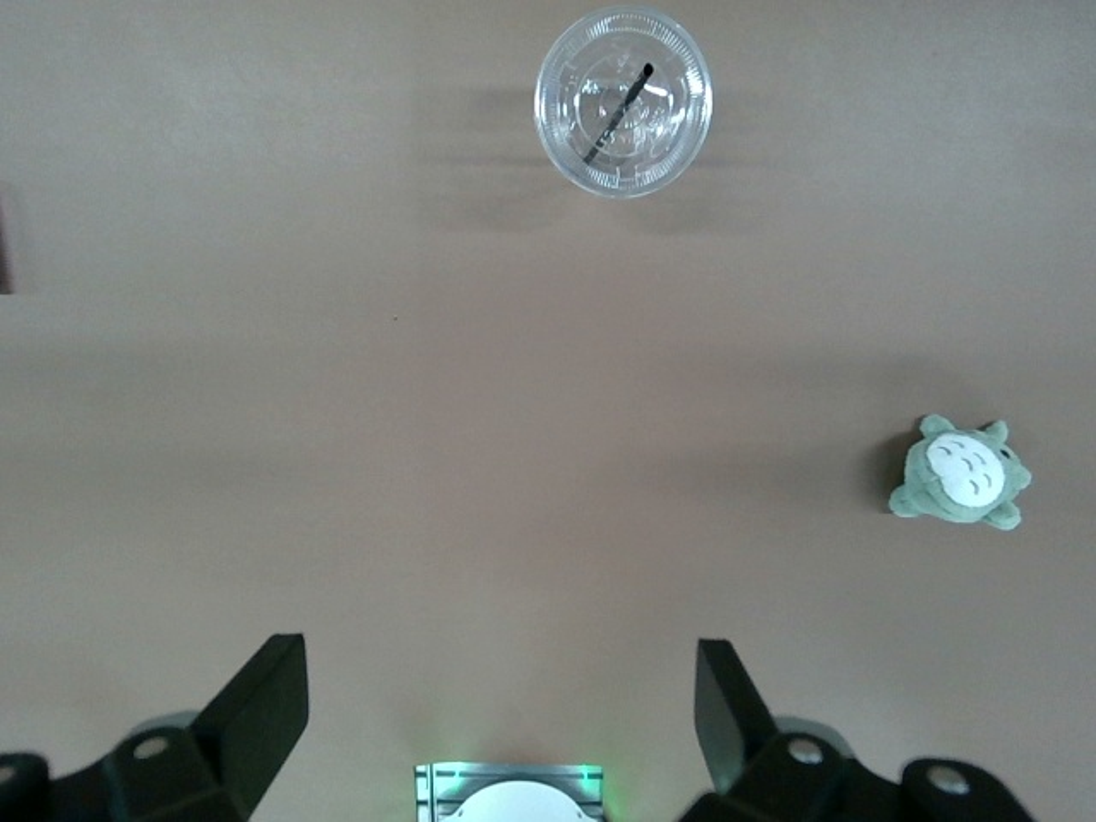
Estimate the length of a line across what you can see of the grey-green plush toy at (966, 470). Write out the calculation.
Real size ≈ 10.6 cm
Opposite edges: (906, 463), (1030, 479)
Size in pixels = sqrt((1030 - 906)^2 + (479 - 463)^2) = 125 px
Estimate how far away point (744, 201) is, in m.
0.512
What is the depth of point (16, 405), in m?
0.557
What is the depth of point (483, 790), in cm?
68.1
